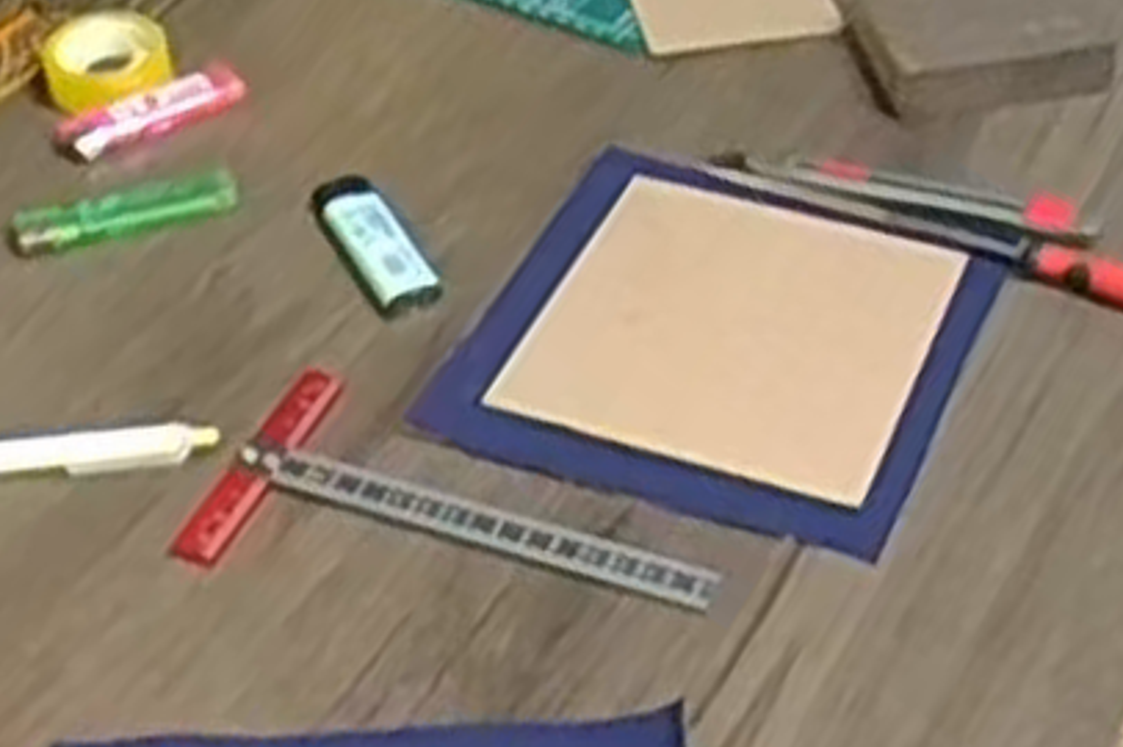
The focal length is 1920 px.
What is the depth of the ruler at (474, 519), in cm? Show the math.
Edges: (176, 536), (720, 589)
Actual size: about 17.8 cm
Size in pixels = sqrt((720 - 176)^2 + (589 - 536)^2) = 547 px
Distance = focal length * actual size / size in pixels = 1920 * 17.8 / 547 = 62.5 cm
